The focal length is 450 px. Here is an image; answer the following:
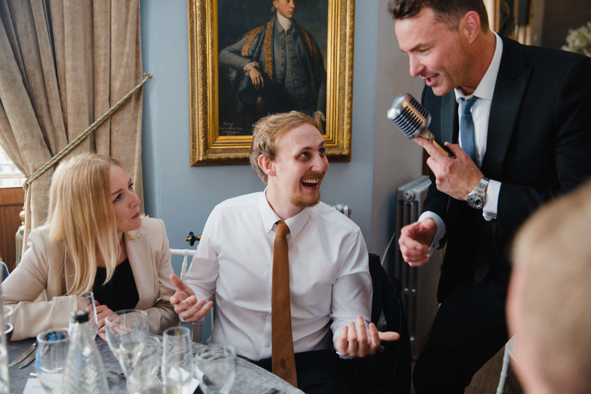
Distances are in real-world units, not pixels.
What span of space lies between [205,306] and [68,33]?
5.26 feet

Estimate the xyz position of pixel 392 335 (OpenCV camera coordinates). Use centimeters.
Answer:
(30, 43, 140)

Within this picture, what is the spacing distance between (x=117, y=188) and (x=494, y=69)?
4.71 feet

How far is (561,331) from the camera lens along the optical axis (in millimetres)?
446

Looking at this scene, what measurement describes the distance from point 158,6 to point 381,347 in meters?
1.93

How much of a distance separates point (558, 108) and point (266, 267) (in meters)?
1.15

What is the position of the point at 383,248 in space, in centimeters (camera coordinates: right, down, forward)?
(55, 32, 285)

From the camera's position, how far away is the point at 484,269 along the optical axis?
5.48 feet

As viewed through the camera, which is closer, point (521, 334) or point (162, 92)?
point (521, 334)

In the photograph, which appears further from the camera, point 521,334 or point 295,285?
point 295,285

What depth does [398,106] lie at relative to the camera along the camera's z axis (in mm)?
1337

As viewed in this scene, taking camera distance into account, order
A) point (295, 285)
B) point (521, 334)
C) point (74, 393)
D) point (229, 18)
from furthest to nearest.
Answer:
point (229, 18), point (295, 285), point (74, 393), point (521, 334)

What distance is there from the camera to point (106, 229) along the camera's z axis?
168 cm

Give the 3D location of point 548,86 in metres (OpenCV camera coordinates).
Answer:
(0.79, -0.35, 1.42)

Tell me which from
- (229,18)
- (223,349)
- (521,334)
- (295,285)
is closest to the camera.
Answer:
(521,334)

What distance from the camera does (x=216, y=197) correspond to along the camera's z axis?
8.21ft

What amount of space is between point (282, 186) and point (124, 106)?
1052 mm

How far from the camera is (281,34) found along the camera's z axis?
7.79 feet

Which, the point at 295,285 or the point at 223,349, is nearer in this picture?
the point at 223,349

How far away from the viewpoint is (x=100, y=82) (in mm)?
2314

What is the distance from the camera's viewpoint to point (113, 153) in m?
2.37

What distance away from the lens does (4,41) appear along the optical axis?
2141 mm

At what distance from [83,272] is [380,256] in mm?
1750
